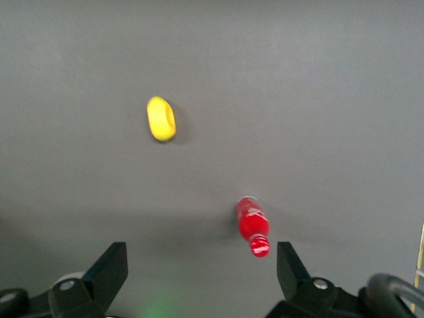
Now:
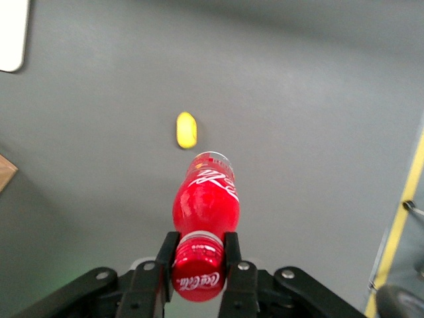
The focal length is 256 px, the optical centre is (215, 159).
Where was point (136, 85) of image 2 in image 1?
[92, 74]
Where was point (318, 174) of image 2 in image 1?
[331, 145]
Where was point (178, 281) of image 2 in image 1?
moved
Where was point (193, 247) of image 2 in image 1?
moved
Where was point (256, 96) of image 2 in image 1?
[239, 62]
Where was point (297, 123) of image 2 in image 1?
[295, 87]
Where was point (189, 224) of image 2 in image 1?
moved
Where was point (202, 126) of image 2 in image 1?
[180, 111]
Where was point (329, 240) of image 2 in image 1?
[359, 224]
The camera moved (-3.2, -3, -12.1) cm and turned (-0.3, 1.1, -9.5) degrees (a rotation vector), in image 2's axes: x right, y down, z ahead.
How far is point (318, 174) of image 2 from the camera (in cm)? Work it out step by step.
Same point in image 1: (331, 145)
Lens distortion: small
Without the rotation = (331, 145) rotated by (0.3, -1.1, 9.5) degrees = (326, 163)
Parallax in y = 163 - 174 = -11 px
Pixels from centre = 163 - 159 = 4 px
Depth = (focal length × move down - pixels from centre × move ahead) / parallax = (256 × (-3) - 4 × (-12.1)) / (-11) = (-768 - (-48.4)) / (-11) = -719.6 / (-11) = 65.4 cm
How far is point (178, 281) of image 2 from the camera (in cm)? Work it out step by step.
Same point in image 1: it moved, so can't triangulate
Depth by eye ≈ 11.4 cm
